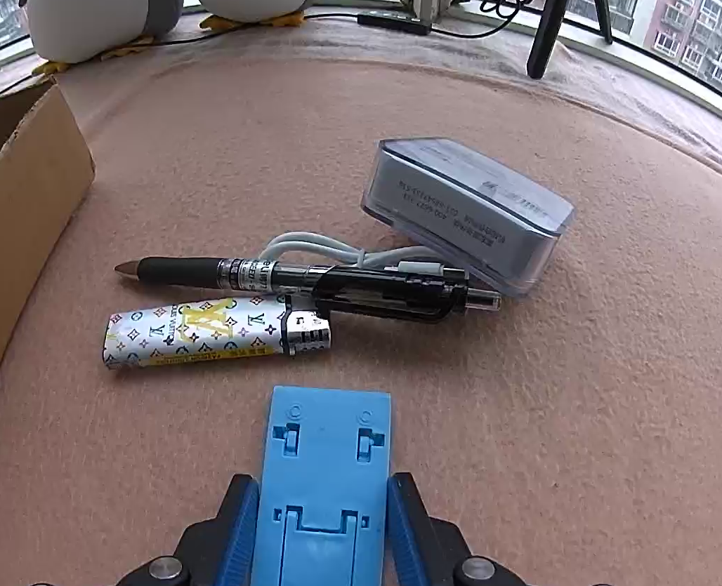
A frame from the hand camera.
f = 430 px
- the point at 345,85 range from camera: 27.0 centimetres
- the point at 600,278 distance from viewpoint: 17.8 centimetres
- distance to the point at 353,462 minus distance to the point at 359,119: -12.3 centimetres
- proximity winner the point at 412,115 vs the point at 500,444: the point at 500,444
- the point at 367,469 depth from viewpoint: 11.7 centimetres
